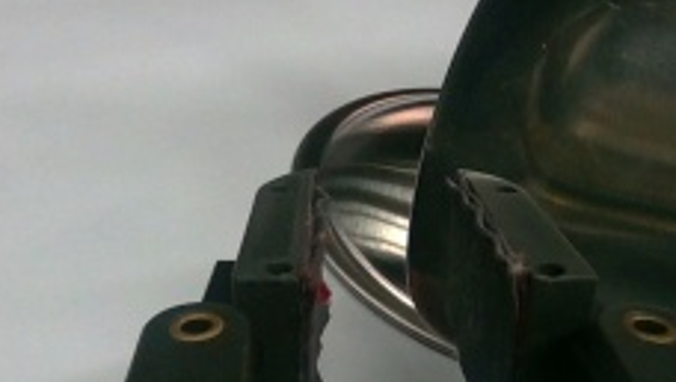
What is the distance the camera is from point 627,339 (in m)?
0.07

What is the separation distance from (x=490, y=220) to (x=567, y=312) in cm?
1.8

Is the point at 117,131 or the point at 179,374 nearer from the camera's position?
the point at 179,374

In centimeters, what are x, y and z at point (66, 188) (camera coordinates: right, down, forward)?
(-8.3, -0.1, 19.4)

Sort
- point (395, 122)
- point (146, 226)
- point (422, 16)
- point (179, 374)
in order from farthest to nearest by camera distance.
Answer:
1. point (422, 16)
2. point (395, 122)
3. point (146, 226)
4. point (179, 374)

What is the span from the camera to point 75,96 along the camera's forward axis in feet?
0.77

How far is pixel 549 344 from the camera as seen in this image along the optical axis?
0.251 ft

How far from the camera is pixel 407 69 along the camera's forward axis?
0.29 metres

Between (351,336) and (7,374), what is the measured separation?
8.2cm

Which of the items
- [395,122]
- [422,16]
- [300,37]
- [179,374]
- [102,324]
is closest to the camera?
[179,374]

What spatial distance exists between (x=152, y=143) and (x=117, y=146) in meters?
0.01

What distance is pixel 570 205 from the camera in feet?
0.48

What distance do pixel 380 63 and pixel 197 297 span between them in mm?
164

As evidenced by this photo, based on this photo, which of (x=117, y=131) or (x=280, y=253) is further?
(x=117, y=131)

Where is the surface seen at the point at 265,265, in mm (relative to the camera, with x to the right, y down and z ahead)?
(-9, 9, 78)

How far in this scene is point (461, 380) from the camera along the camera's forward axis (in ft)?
0.53

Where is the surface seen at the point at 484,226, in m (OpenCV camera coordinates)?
(0.020, 0.005, 0.089)

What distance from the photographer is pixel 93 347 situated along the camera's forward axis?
0.15 meters

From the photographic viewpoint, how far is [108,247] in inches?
6.98

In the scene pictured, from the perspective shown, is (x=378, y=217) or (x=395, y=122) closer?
(x=378, y=217)

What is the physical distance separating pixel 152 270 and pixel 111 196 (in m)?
0.03

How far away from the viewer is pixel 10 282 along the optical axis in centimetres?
16.2

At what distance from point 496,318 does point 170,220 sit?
0.13m
